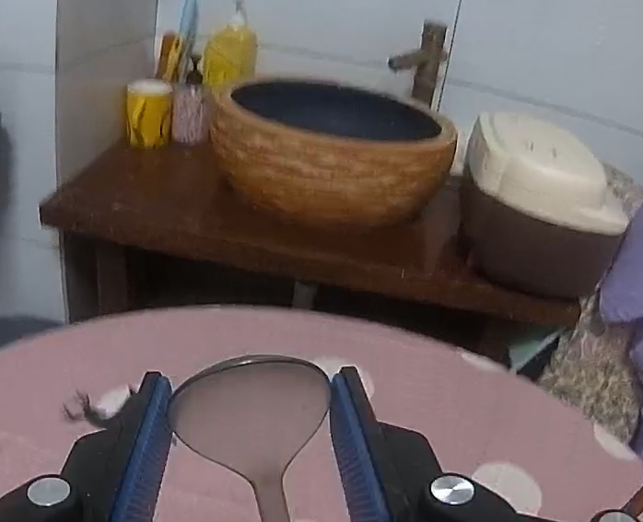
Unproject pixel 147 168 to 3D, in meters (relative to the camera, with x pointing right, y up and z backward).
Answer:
(-0.286, 0.153, -0.895)

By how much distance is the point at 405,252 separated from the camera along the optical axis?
784mm

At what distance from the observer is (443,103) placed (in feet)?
3.568

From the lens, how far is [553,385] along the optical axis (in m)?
0.797

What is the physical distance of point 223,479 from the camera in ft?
1.357

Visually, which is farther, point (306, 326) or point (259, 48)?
point (259, 48)

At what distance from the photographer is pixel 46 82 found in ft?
2.338

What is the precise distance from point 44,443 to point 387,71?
3.001ft

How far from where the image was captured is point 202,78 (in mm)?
973

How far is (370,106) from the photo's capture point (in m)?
0.978

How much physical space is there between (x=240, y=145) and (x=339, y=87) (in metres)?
0.317

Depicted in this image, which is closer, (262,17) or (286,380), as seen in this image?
(286,380)

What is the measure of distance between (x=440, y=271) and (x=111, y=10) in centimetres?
67.1

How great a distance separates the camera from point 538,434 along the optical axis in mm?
515

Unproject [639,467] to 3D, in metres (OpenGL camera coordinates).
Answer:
(0.330, -0.209, -0.483)

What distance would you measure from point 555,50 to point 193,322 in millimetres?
892

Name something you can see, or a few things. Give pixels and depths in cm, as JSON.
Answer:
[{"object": "basin", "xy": [334, 158], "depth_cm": 70.9}, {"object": "metal spoon", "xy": [251, 416], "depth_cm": 11.9}, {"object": "rice cooker", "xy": [537, 195], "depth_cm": 65.4}]

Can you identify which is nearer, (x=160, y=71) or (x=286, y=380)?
(x=286, y=380)
